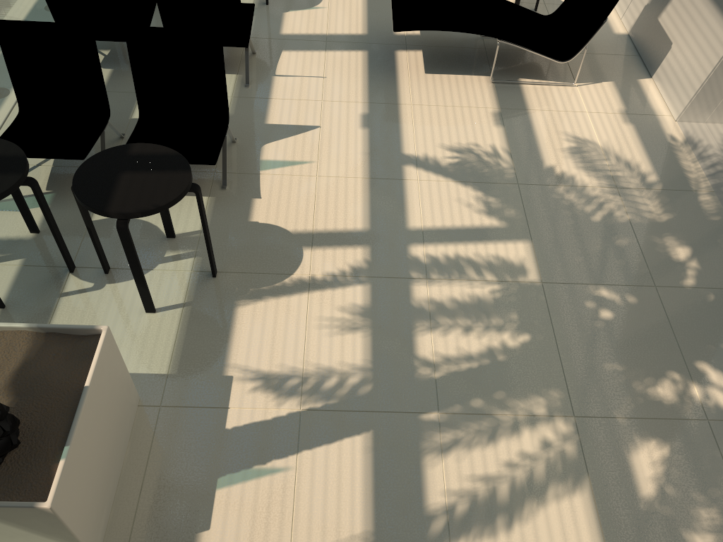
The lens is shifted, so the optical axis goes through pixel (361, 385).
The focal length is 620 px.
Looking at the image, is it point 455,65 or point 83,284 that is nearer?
point 83,284

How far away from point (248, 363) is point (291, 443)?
649 millimetres

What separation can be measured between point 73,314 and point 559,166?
3.99 metres

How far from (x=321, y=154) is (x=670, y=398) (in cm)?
330

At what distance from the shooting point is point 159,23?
636cm

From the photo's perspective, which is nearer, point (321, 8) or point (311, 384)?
point (311, 384)

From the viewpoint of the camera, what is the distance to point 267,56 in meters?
6.07

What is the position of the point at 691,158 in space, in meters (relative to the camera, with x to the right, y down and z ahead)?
(2.87, -1.98, 5.36)

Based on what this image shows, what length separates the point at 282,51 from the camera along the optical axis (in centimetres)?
614

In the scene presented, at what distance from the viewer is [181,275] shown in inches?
167

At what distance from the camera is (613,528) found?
3288mm

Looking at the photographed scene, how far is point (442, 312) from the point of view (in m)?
4.15

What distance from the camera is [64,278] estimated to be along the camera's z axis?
4181mm

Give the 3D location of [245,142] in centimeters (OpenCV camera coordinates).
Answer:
(-98, -206, 521)

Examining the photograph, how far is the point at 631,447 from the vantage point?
11.8 feet

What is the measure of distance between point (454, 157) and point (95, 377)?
3.59 m

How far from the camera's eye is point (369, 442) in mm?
3531

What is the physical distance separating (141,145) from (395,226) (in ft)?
6.05

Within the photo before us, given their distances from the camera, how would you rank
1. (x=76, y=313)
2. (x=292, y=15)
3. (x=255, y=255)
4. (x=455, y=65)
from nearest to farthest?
(x=76, y=313) < (x=255, y=255) < (x=455, y=65) < (x=292, y=15)

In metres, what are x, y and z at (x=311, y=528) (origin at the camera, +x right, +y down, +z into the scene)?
(-0.26, 0.75, 3.21)

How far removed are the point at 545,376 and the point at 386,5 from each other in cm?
518

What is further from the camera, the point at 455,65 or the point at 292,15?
the point at 292,15

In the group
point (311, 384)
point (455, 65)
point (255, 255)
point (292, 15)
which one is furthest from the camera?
point (292, 15)
